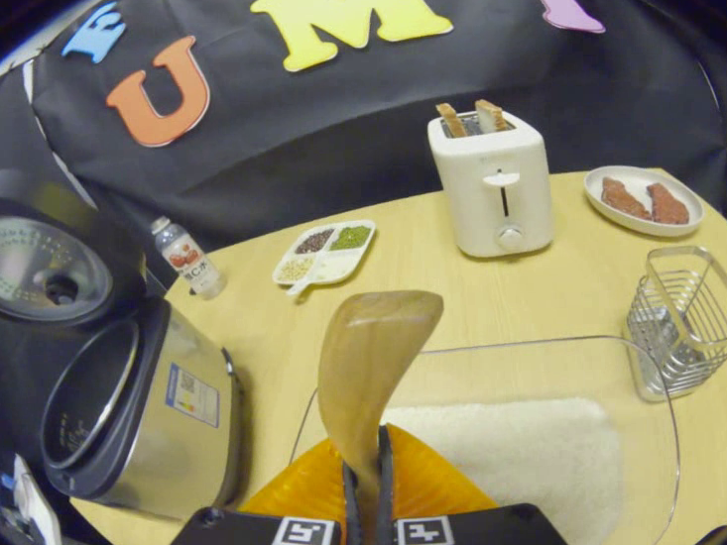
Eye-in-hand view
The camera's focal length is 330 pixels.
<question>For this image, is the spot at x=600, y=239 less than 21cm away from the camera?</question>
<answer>nope</answer>
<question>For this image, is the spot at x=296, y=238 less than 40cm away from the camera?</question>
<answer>nope</answer>
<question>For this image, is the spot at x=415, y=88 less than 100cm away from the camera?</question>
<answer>yep</answer>
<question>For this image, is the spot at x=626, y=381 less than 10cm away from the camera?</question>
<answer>nope</answer>
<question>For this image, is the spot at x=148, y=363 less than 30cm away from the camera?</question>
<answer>yep</answer>
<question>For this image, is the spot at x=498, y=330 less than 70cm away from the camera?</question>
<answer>yep</answer>
